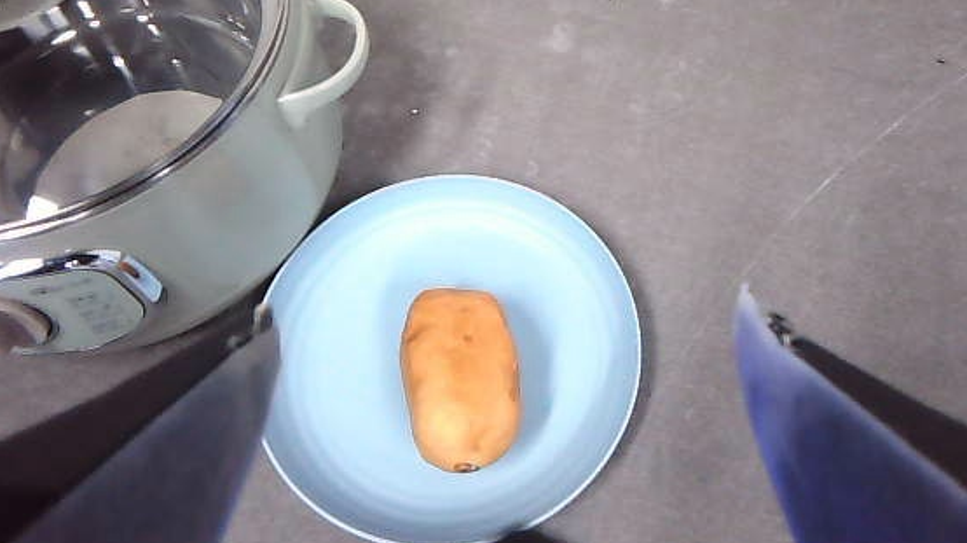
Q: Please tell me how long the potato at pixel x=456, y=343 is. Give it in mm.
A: 84
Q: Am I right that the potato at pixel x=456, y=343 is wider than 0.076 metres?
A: No
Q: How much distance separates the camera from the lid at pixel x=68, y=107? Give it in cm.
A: 48.8
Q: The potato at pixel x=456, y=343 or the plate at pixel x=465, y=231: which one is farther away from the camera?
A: plate
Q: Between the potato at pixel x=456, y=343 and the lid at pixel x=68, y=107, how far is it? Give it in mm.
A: 301
